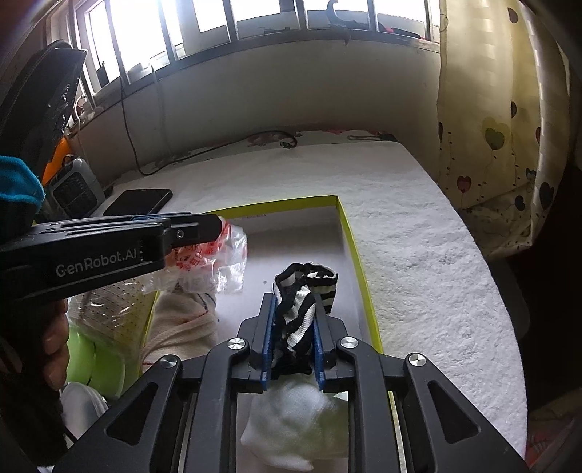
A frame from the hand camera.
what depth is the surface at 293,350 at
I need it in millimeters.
about 94 millimeters
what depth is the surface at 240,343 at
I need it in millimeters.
about 76 millimeters
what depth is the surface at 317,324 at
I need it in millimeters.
about 90 millimeters
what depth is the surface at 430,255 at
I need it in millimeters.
about 177 millimeters
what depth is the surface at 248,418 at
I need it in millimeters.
about 113 millimeters
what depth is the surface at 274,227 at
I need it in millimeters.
about 220 millimeters
